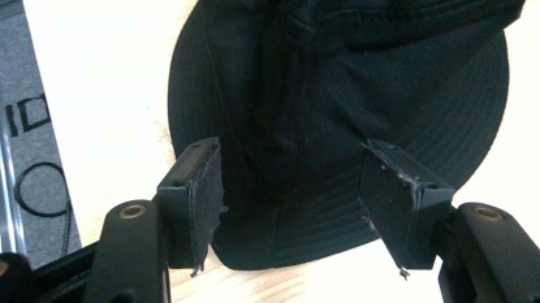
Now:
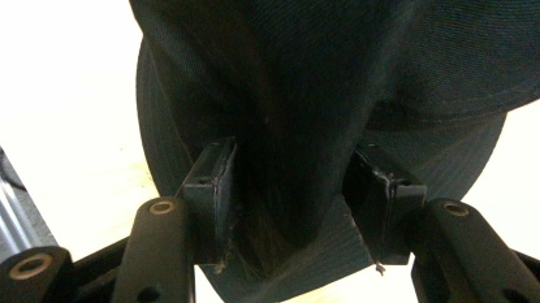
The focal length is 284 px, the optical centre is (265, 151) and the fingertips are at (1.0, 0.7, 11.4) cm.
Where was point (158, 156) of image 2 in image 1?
[178, 119]
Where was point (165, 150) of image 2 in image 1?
[185, 115]
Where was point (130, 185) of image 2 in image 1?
[148, 140]
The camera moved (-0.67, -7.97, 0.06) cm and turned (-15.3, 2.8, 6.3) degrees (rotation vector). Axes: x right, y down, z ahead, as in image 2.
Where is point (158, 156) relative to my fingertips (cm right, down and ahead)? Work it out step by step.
Match in image 1: (178, 119)
Lens distortion: small
Without the rotation = (178, 119) rotated by (15.3, -2.8, -6.3) degrees = (149, 48)
Disparity in y = 48 − 156 = -108 px
Pixels from centre = 48 − 151 = -103 px
Depth = (focal length × move down − pixels from centre × move ahead) ÷ disparity = (284 × (-7.97) − (-103) × 0.06) ÷ (-108) = (-2263.48 − (-6.18)) ÷ (-108) = -2257.3 ÷ (-108) = 20.9 cm
Right of the camera = (x − centre x) × depth ÷ focal length = (158 − 265) × 20.9 ÷ 284 = -7.9 cm
Down from the camera = (y − centre y) × depth ÷ focal length = (156 − 151) × 20.9 ÷ 284 = 0.4 cm
Offset = (right, down, depth) − fingertips = (-7.9, 0.4, 20.9) − (1.0, 0.7, 11.4) = (-8.9, -0.3, 9.5) cm
Between the fingers? no
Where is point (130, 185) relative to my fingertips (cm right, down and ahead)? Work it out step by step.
Match in image 1: (148, 140)
Lens distortion: small
Without the rotation = (148, 140) rotated by (15.3, -2.8, -6.3) degrees = (121, 75)
Disparity in y = 75 − 185 = -110 px
Pixels from centre = 75 − 151 = -76 px
Depth = (focal length × move down − pixels from centre × move ahead) ÷ disparity = (284 × (-7.97) − (-76) × 0.06) ÷ (-110) = (-2263.48 − (-4.56)) ÷ (-110) = -2258.92 ÷ (-110) = 20.5 cm
Right of the camera = (x − centre x) × depth ÷ focal length = (130 − 265) × 20.5 ÷ 284 = -9.7 cm
Down from the camera = (y − centre y) × depth ÷ focal length = (185 − 151) × 20.5 ÷ 284 = 2.5 cm
Offset = (right, down, depth) − fingertips = (-9.7, 2.5, 20.5) − (1.0, 0.7, 11.4) = (-10.7, 1.8, 9.1) cm
Between the fingers? no
